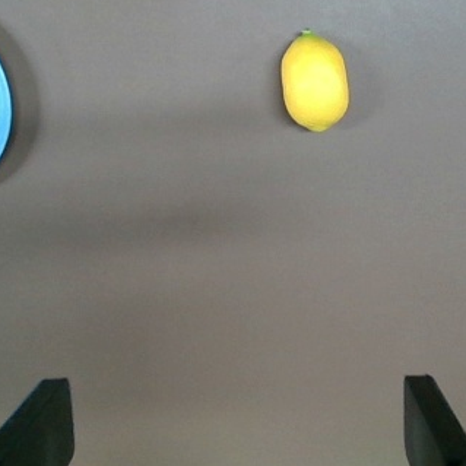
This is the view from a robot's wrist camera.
width of the lemon located at (313,73) more than 3 cm? True or false? true
Give the horizontal direction the lemon located at (313,73) has to move in to be centred in the image. left
